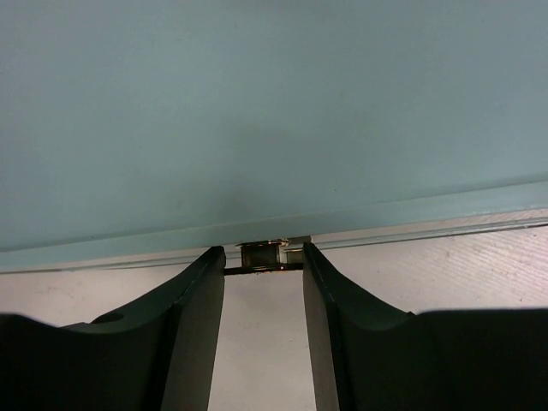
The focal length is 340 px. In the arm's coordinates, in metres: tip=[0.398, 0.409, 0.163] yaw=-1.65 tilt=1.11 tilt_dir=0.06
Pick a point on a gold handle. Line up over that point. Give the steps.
Gold handle: at (261, 254)
Spot straight below the gripper: (263, 251)
Error right in the picture: about 0.000 m
Error up in the picture: about -0.001 m
Picture right, in the arm's axes = (cos(yaw), sin(yaw)) = (cos(-1.65), sin(-1.65)) = (-0.079, -0.997)
Picture up, in the arm's axes = (-sin(yaw), cos(yaw)) = (0.997, -0.079)
Move = error right * picture right + error up * picture up = 0.000 * (-0.079, -0.997) + (-0.001) * (0.997, -0.079) = (-0.001, 0.000) m
New position = tip + move = (0.398, 0.409) + (-0.001, 0.000) = (0.397, 0.409) m
Length of the move = sqrt((-0.001)^2 + 0.000^2) = 0.001 m
Lined up to begin with (within 0.02 m)? 0.001 < 0.02, so yes
